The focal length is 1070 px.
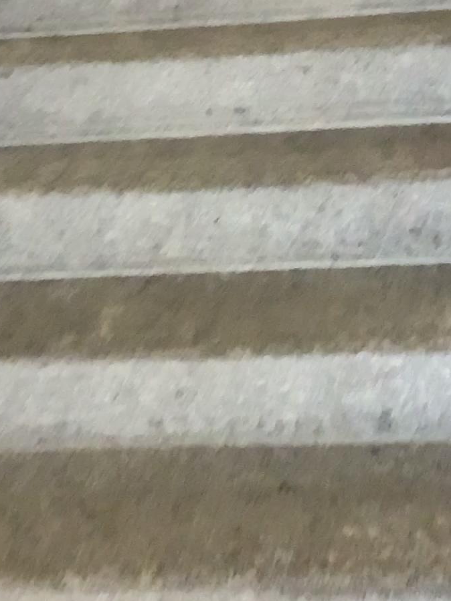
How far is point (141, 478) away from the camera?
4.74 feet

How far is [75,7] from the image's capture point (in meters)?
2.19

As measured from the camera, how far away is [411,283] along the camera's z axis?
159 cm

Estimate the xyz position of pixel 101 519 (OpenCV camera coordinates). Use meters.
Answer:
(-0.16, 0.28, 1.36)

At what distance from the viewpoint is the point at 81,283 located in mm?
1687

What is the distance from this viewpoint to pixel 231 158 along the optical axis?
1.79 meters

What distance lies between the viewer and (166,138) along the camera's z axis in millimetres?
1933

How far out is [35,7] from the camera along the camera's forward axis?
2.20 metres

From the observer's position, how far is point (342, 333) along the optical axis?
1508 millimetres

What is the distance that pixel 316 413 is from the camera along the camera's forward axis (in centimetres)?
149

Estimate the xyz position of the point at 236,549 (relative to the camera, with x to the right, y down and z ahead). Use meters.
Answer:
(0.01, 0.30, 1.29)
